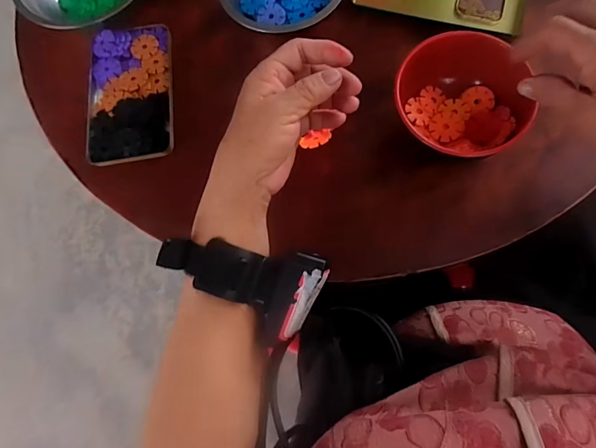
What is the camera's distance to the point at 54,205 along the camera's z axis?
100.6cm

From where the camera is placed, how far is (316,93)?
0.261 m

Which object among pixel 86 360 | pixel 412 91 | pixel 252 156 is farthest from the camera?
pixel 86 360

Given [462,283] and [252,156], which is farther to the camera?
[462,283]

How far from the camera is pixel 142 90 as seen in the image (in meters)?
0.430

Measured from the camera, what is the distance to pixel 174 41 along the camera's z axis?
0.443 meters

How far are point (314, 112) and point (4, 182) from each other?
103.8 centimetres

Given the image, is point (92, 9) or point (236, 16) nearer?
point (236, 16)

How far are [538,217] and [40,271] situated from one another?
1.085 m

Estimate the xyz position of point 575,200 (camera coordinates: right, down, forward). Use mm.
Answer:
(273, -24, 347)

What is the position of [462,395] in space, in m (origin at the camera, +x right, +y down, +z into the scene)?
(0.105, 0.107, 0.238)

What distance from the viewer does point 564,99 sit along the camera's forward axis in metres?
0.234

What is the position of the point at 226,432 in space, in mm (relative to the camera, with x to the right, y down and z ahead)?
(-45, 134, 262)

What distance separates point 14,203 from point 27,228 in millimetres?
74

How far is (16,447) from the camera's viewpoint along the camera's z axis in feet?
3.118

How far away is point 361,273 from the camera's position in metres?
0.374

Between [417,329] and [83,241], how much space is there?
0.893 metres

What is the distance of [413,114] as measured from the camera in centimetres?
36.7

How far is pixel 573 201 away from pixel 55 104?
1.853 ft

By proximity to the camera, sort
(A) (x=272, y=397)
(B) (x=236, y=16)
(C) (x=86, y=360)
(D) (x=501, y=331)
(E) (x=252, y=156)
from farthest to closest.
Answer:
(C) (x=86, y=360)
(B) (x=236, y=16)
(D) (x=501, y=331)
(A) (x=272, y=397)
(E) (x=252, y=156)

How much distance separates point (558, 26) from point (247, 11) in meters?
0.326

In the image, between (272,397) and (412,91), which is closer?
(272,397)

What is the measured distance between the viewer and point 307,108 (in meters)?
0.262
